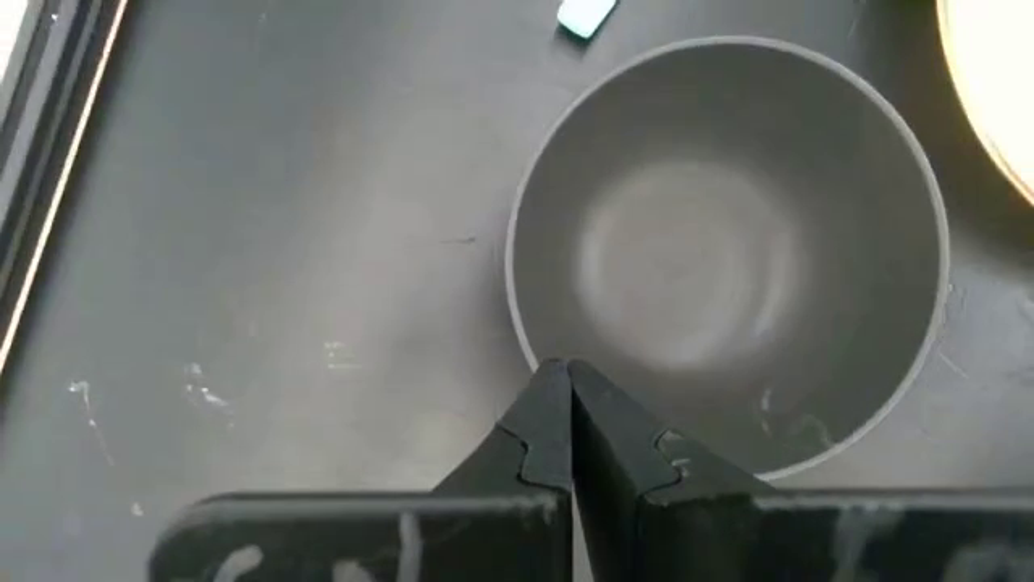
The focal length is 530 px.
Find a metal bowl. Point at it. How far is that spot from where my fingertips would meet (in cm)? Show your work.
Where the fingertips would meet: pixel (569, 387), depth: about 11.0 cm
Metal bowl: pixel (727, 236), depth: about 24.0 cm
Ahead = object depth - fingertip depth = 24.0 - 11.0 = 13.0 cm
Right of the fingertips: about 8.5 cm
Down from the fingertips: about -4.6 cm
Straight-line distance = sqrt(ahead^2 + right^2 + down^2) = sqrt(13.0^2 + 8.5^2 + (-4.6)^2) = 16.2 cm
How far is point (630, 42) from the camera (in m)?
0.243
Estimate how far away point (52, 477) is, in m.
0.231
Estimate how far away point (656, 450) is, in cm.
6.7
